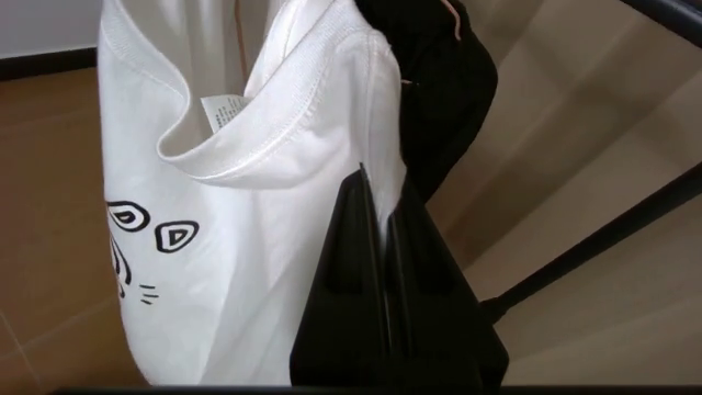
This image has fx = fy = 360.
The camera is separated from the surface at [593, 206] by 58 centimeters.
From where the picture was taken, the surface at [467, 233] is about 79 centimeters away.
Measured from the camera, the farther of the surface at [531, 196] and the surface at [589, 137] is the surface at [531, 196].
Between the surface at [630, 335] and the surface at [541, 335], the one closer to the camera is the surface at [630, 335].
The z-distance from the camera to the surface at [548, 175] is 60 centimeters.
